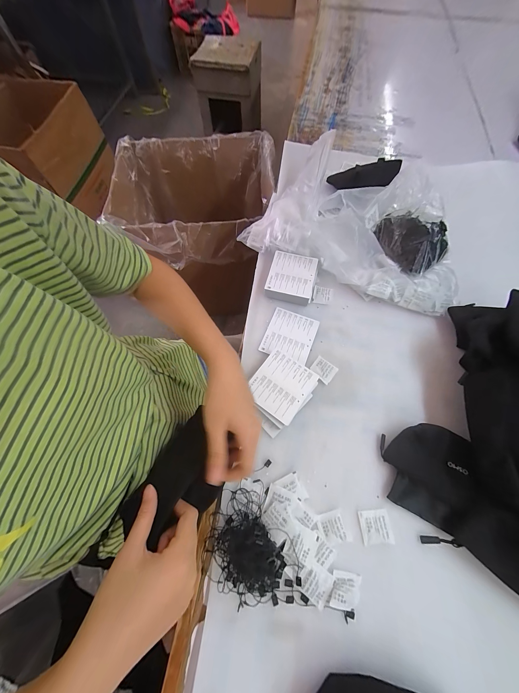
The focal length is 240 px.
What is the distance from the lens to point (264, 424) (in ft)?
1.254

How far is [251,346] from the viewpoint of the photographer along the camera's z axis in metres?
0.443

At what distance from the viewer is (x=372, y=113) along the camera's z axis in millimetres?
785

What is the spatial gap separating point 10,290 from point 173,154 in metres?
1.157

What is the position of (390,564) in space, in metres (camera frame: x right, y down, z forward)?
(0.178, 0.294, 0.319)

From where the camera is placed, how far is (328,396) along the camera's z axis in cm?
41.0

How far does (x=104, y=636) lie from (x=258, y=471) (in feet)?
0.710

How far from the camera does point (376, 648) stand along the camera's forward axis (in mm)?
286

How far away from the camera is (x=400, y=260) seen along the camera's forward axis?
0.476 m

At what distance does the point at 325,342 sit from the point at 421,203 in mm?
365

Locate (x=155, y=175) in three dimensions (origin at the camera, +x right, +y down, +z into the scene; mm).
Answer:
(-468, -769, 1064)

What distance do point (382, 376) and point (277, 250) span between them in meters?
0.323

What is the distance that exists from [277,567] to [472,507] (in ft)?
0.918

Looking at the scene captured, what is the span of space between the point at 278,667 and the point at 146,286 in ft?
1.631

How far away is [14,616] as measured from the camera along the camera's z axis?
1.909 feet

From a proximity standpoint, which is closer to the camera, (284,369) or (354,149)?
(284,369)

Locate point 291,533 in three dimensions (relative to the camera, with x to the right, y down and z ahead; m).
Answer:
(0.044, 0.255, 0.321)

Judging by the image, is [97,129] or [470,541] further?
[97,129]

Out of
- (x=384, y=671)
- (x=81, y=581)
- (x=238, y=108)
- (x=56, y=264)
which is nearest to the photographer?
(x=56, y=264)

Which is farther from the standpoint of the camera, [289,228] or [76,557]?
[289,228]

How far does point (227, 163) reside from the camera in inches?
40.71

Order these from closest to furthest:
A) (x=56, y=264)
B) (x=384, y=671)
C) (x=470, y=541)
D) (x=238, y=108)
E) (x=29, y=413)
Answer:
(x=29, y=413)
(x=56, y=264)
(x=384, y=671)
(x=470, y=541)
(x=238, y=108)

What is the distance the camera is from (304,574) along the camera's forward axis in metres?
0.309
